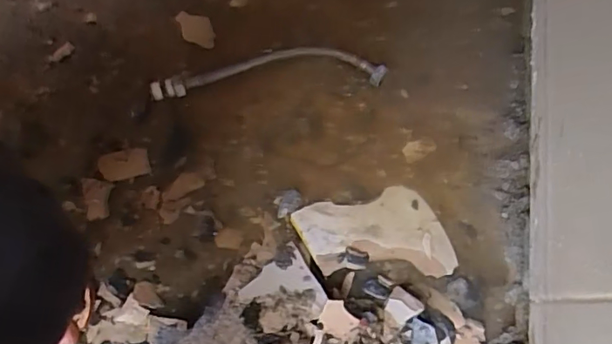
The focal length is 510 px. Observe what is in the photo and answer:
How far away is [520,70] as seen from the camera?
51.6 centimetres

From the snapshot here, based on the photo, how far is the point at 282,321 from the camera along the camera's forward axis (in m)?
0.44

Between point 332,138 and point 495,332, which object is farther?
point 332,138

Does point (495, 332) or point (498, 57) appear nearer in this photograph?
point (495, 332)

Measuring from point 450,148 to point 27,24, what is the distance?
46.0 centimetres

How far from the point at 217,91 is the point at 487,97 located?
280mm

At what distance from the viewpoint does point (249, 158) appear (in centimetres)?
51.2

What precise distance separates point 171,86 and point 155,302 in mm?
211

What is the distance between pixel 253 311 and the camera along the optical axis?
1.465ft

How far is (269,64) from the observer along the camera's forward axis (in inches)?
20.82

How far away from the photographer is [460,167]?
0.51 meters

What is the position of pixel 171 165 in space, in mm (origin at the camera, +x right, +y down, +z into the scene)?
(-135, -6, 506)

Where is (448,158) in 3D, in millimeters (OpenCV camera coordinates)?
(144, -14, 510)

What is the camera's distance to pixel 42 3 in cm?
53.6

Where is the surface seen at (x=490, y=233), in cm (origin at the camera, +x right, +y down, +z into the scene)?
(17.6, 5.9, 48.4)

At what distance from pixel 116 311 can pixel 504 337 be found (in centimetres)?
35.1

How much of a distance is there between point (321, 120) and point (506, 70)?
19.9 centimetres

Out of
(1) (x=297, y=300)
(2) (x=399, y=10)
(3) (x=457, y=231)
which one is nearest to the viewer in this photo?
(1) (x=297, y=300)

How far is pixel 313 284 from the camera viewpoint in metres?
0.46

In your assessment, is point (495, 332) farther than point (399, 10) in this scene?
No

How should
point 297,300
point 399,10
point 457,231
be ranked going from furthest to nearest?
point 399,10
point 457,231
point 297,300

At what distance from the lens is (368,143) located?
0.52 meters

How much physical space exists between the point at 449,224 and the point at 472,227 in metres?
0.02
